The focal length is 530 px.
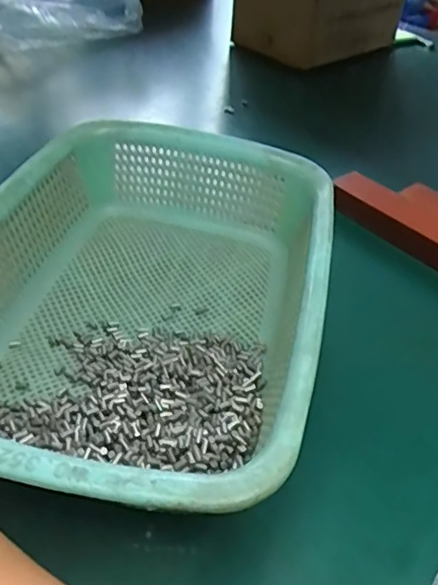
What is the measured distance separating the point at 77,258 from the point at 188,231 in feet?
0.328

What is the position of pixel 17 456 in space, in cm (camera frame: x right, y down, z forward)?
(-8.3, 6.7, 22.1)

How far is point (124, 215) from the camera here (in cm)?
46.3

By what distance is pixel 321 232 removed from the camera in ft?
1.158

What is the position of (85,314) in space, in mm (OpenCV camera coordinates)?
(-97, 16, 384)

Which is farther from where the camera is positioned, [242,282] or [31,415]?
[242,282]

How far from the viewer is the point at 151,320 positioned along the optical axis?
1.269 ft

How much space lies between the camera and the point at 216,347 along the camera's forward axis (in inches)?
14.41

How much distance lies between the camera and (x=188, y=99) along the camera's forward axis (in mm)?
1432

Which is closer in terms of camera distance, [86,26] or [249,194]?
[249,194]

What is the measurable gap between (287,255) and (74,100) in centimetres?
76.5

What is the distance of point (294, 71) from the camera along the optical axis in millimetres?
879

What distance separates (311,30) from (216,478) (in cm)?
74.8

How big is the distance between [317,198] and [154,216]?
15.4 cm

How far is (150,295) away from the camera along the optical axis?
410 millimetres

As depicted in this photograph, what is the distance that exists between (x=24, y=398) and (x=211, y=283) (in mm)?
170

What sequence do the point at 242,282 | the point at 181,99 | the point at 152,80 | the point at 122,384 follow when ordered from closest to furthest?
the point at 122,384
the point at 242,282
the point at 152,80
the point at 181,99

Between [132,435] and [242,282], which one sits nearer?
[132,435]

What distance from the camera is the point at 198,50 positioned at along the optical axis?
125.8 centimetres

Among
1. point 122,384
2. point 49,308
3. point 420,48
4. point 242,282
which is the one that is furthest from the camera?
point 420,48

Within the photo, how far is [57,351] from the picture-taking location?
353 mm

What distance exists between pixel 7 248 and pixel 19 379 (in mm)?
88

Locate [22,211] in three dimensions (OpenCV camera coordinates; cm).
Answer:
(-13.6, -5.6, 36.4)
